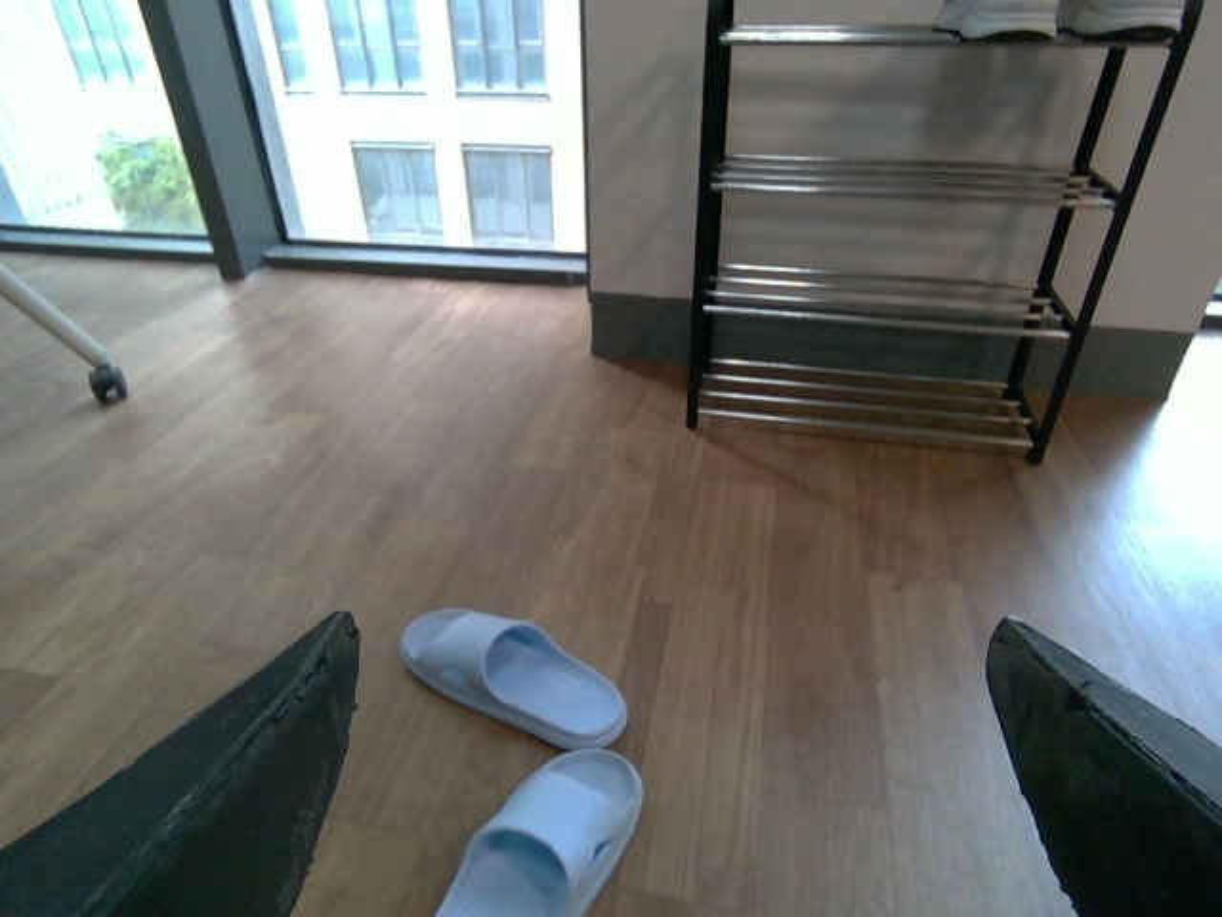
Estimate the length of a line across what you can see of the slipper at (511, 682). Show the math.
True size: about 9.3 cm
Edge pixels: (496, 718), (537, 627)
Apparent size = sqrt((537 - 496)^2 + (718 - 627)^2) = 100 px
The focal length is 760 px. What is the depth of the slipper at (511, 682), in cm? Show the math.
Depth = focal length * true size / apparent size = 760 * 9.3 / 100 = 70.7 cm
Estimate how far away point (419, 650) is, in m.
0.753
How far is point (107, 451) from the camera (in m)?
1.056
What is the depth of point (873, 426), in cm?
112.6
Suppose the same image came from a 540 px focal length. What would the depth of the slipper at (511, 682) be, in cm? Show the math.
Depth = focal length * true size / apparent size = 540 * 9.3 / 100 = 50.2 cm
